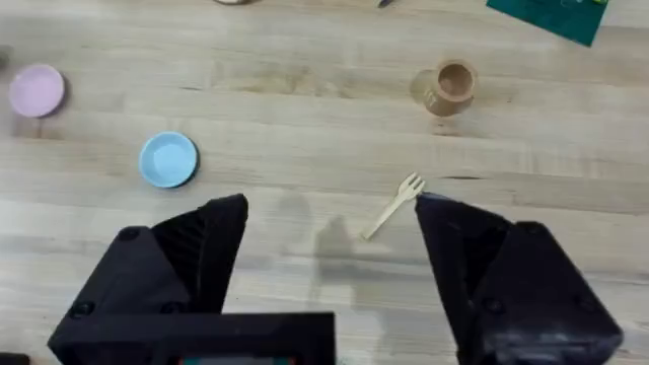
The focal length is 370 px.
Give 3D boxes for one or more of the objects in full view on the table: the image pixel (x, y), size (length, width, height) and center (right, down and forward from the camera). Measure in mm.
1. brown cup: [451, 91]; [66, 53, 58]; [167, -122, 496] mm

